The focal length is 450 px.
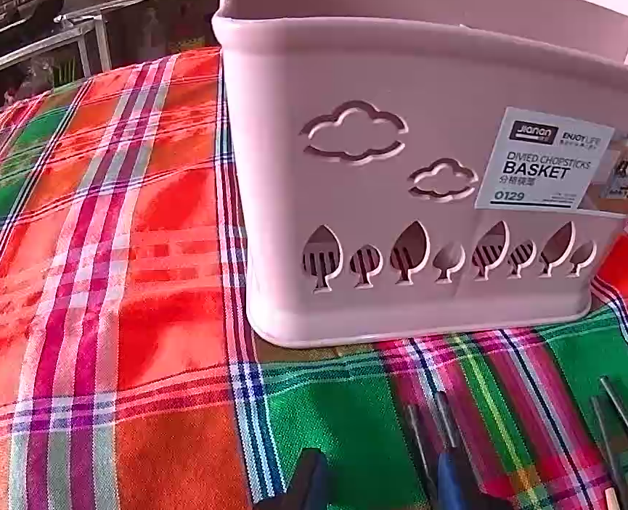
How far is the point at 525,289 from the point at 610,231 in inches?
1.58

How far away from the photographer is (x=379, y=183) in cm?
11.9

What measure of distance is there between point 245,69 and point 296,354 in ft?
0.31

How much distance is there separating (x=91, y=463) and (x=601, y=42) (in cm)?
22.8

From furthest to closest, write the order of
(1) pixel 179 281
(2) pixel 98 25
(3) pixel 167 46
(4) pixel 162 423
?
(3) pixel 167 46, (2) pixel 98 25, (1) pixel 179 281, (4) pixel 162 423

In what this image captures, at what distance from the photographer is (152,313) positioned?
6.47 inches

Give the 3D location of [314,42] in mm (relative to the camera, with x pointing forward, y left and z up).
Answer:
(90, 2, 47)

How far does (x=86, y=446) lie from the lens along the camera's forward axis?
12.4 cm

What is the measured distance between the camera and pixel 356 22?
87 millimetres

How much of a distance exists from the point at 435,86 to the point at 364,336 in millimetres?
90

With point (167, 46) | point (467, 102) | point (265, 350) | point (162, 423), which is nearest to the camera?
point (467, 102)

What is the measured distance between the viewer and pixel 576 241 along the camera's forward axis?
0.14 meters

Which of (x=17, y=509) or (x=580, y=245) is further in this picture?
(x=580, y=245)

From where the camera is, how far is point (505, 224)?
132 millimetres

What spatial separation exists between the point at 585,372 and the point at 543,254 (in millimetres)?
49

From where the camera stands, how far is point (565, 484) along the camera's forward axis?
0.363ft

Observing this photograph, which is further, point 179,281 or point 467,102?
point 179,281

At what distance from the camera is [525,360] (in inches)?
5.80

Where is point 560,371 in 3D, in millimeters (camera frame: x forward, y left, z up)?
(143, -91, -41)

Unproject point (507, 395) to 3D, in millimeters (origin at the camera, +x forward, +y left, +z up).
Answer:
(136, -66, -47)

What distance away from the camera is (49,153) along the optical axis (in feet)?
0.93

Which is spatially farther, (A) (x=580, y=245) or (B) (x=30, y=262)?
(B) (x=30, y=262)

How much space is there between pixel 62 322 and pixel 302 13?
0.470 ft
